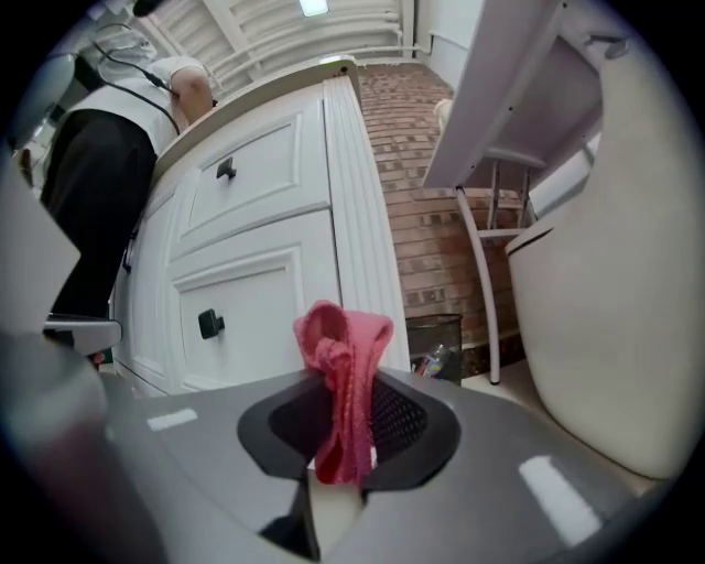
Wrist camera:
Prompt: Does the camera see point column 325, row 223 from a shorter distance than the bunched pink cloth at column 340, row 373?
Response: no

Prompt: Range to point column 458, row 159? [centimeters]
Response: around 39.0 cm

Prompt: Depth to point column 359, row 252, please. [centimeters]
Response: around 14.1 cm

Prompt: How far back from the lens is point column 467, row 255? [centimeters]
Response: around 58.8 cm

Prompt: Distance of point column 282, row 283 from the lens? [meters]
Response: around 0.150 m

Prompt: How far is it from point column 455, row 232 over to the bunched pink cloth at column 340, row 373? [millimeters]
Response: around 720 mm

